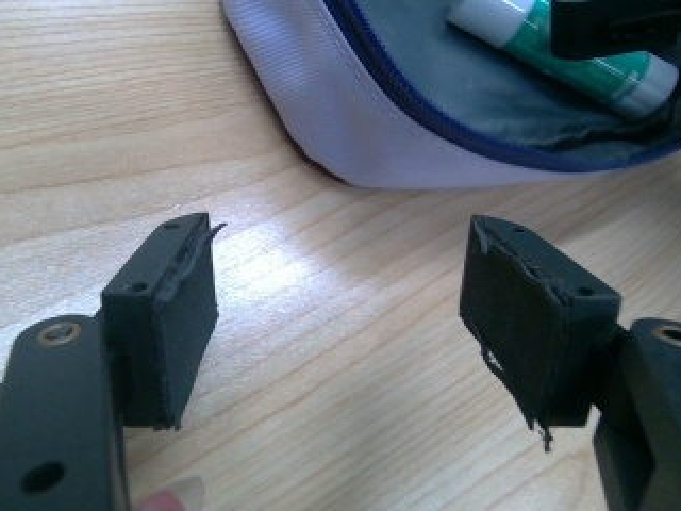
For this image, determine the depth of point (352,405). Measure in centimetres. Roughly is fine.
12cm
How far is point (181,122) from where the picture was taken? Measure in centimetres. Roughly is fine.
13cm
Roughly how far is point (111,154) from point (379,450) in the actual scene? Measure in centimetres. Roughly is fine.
10cm
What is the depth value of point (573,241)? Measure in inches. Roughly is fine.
7in
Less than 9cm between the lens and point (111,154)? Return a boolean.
false
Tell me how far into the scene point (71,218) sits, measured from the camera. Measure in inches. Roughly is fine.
4in
